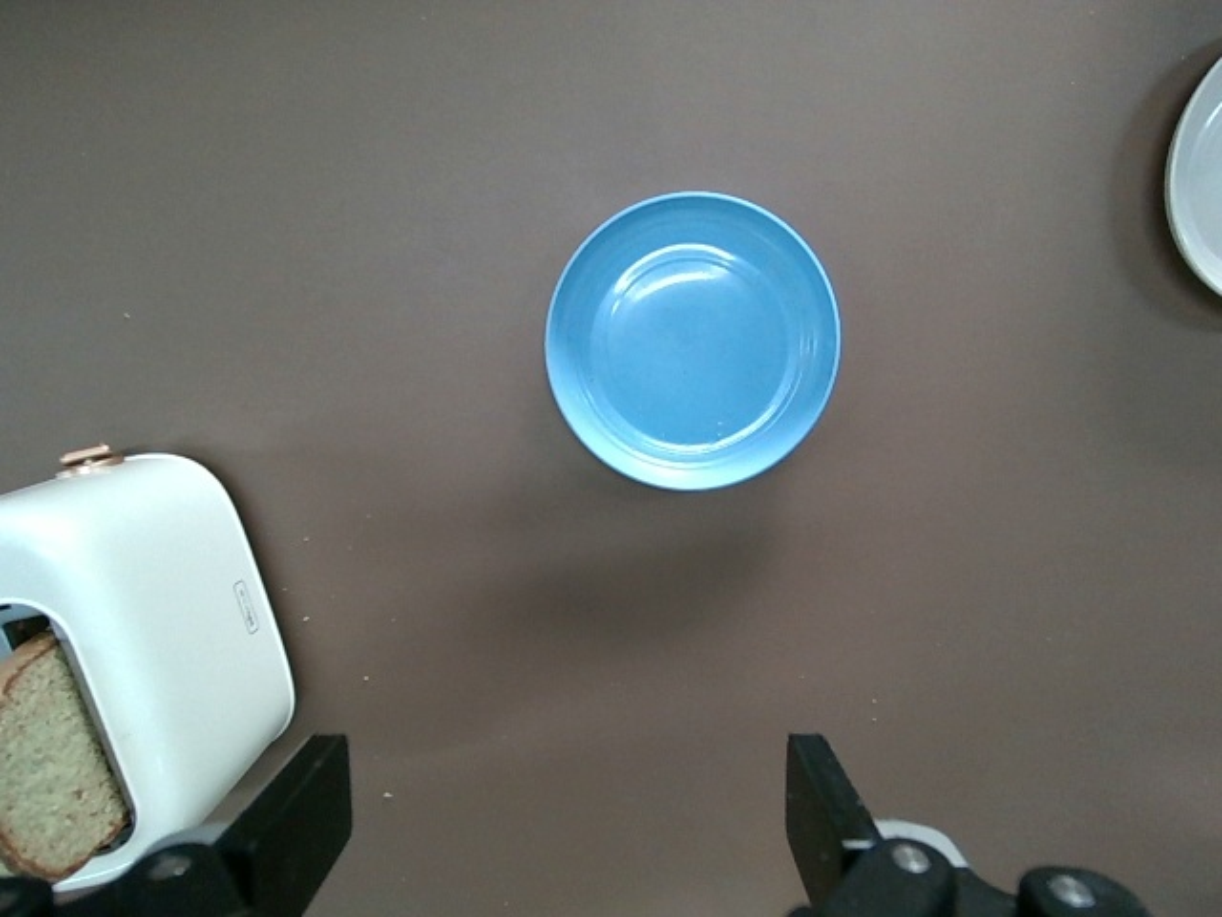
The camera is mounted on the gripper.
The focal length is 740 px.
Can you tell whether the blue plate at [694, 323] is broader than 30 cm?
no
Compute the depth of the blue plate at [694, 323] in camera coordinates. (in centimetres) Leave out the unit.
51.4
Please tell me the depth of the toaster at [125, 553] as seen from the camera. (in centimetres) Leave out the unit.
41.2
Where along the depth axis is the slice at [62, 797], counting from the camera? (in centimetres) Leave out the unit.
37.2
